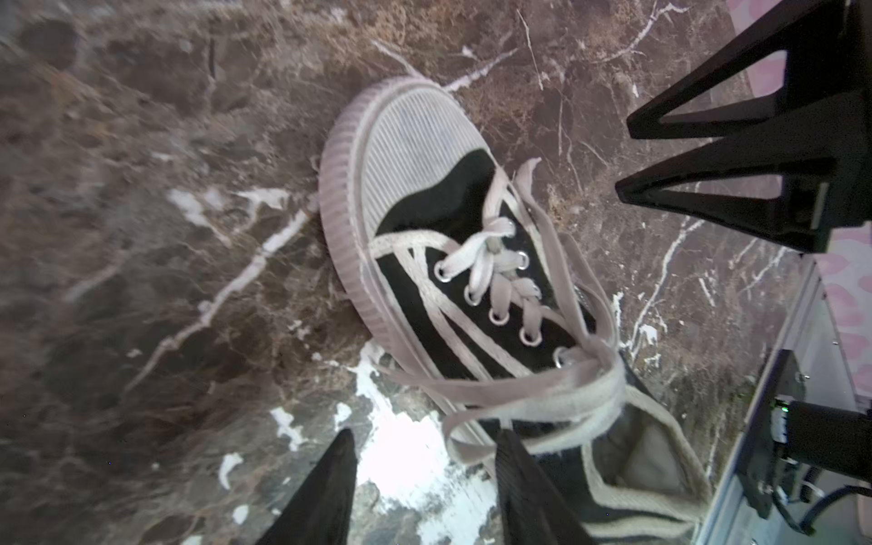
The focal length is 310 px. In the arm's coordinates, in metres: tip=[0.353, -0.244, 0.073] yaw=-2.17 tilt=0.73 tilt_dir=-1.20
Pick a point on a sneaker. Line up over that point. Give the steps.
Sneaker: pixel (479, 298)
Spot straight below the gripper: (361, 396)
Error right in the picture ≈ 0.037 m
Error up in the picture ≈ 0.043 m
Picture right, in the arm's axes = (cos(yaw), sin(yaw)) = (cos(-2.17), sin(-2.17)) = (-0.564, -0.826)
Picture up, in the arm's axes = (-sin(yaw), cos(yaw)) = (0.826, -0.564)
Move = error right × picture right + error up × picture up = 0.037 × (-0.564, -0.826) + 0.043 × (0.826, -0.564) = (0.015, -0.055) m
Target = tip + move = (0.353, -0.244) + (0.015, -0.055) = (0.368, -0.299) m
Length of the move = √(0.015² + (-0.055)²) = 0.057 m
Lined up before the move (within 0.02 m)? 0.057 ≥ 0.02, so no
